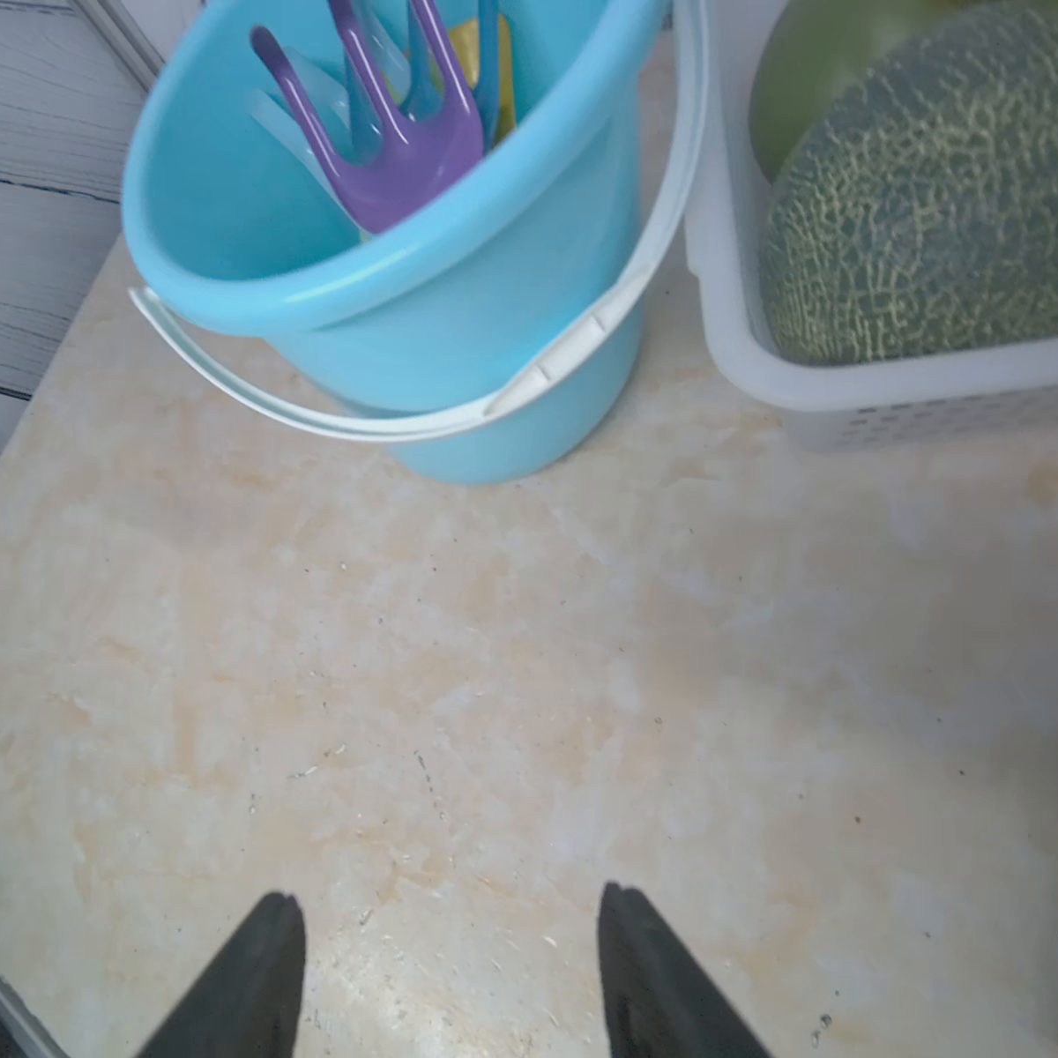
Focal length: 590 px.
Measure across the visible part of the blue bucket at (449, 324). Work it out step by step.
Physical size ≈ 20.3 cm
Edge pixels: (127, 241), (667, 241)
Size in the image = 667 - 127 = 540 px
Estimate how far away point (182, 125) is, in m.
0.261
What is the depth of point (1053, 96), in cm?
16.5
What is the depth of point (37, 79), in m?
0.567
